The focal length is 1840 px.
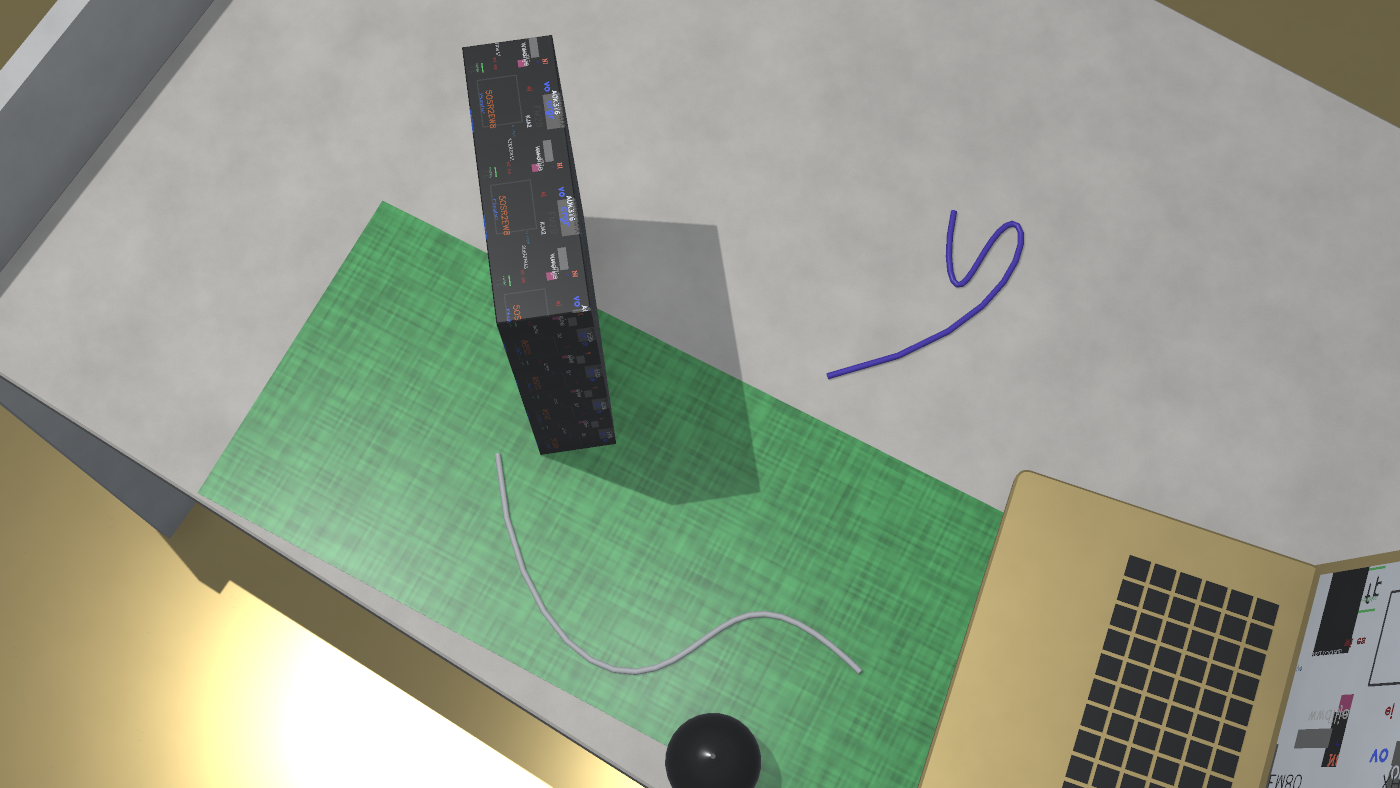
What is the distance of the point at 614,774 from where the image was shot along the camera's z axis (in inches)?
75.88

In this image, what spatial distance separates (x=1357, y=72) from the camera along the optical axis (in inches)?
85.26

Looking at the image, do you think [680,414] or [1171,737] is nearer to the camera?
[1171,737]

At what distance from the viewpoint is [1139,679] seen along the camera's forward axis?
131.1 centimetres

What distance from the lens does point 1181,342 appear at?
4.596 feet

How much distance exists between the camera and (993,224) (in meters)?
1.432

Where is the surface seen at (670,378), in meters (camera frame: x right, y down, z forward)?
(-0.022, -0.012, 1.395)

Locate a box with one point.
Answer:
[538, 242]

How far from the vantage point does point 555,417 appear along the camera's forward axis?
4.247 ft

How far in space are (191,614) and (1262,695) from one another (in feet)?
3.812

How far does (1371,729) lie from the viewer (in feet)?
3.915

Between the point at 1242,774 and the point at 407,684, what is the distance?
0.960 meters

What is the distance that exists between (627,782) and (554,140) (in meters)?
0.967

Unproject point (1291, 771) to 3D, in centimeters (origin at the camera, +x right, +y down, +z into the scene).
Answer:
(40.3, 25.7, 125.8)

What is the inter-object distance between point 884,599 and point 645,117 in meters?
0.426

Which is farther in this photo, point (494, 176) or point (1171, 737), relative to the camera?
point (1171, 737)

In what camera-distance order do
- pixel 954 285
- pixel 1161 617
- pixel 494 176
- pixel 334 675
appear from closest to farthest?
1. pixel 494 176
2. pixel 1161 617
3. pixel 954 285
4. pixel 334 675

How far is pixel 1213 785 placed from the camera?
1.288 metres
